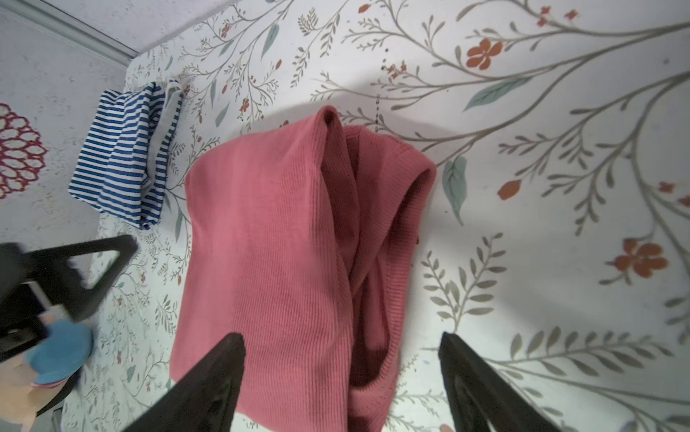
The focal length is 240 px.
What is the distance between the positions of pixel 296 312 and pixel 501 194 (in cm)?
11.9

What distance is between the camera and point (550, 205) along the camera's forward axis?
4.21 inches

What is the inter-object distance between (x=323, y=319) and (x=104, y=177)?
46.5cm

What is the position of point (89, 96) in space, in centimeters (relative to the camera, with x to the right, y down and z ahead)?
(-52.8, -22.5, 50.3)

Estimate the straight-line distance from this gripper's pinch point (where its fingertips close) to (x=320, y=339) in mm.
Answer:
35

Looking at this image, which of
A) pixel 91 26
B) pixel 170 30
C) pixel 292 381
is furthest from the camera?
pixel 91 26

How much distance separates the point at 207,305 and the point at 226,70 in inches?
9.24

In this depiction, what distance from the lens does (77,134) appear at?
0.495 m

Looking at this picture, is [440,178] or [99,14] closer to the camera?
[440,178]

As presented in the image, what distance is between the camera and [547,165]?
10.9 centimetres

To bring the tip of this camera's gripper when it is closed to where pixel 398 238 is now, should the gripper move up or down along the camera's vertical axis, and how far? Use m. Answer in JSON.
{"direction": "up", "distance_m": 0.037}

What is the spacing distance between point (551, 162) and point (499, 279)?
0.179ft

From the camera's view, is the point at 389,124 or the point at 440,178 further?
the point at 389,124

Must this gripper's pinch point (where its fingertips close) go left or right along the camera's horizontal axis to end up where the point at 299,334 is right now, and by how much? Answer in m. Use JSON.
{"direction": "left", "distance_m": 0.024}

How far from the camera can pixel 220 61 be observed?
283mm

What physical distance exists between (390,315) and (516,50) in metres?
0.142

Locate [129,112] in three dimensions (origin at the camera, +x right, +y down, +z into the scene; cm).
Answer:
(-30.9, -13.4, 35.0)

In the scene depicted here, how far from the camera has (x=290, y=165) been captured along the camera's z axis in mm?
133

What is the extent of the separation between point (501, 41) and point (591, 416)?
16.0 cm

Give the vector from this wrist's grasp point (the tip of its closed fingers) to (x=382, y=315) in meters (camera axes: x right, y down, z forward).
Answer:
(0.023, 0.004, 0.043)

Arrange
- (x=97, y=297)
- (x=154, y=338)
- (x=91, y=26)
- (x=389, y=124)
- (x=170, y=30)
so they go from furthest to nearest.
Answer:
(x=91, y=26)
(x=170, y=30)
(x=154, y=338)
(x=97, y=297)
(x=389, y=124)

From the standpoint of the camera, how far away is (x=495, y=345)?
4.43 inches

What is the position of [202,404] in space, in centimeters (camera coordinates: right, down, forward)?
(-4.1, 5.2, 7.1)

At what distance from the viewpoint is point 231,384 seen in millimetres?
87

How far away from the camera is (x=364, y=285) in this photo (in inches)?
5.66

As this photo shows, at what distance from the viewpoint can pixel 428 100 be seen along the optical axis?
142mm
